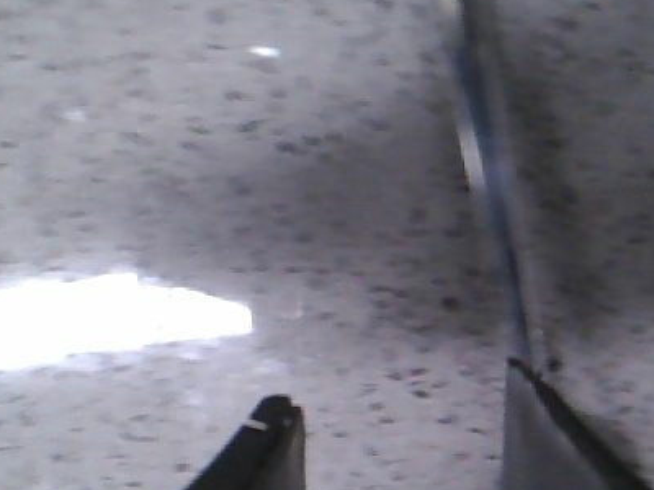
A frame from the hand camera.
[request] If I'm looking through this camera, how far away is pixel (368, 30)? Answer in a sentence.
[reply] It's roughly 15.9 cm from the lens.
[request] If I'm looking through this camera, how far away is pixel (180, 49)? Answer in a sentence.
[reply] It's roughly 16.0 cm from the lens.
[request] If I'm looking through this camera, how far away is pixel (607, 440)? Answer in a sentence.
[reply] It's roughly 17.6 cm from the lens.
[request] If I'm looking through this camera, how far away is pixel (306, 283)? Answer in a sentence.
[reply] It's roughly 17.0 cm from the lens.
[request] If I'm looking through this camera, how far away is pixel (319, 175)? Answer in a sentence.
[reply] It's roughly 16.5 cm from the lens.
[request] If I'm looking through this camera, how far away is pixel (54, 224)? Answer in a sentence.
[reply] It's roughly 16.8 cm from the lens.
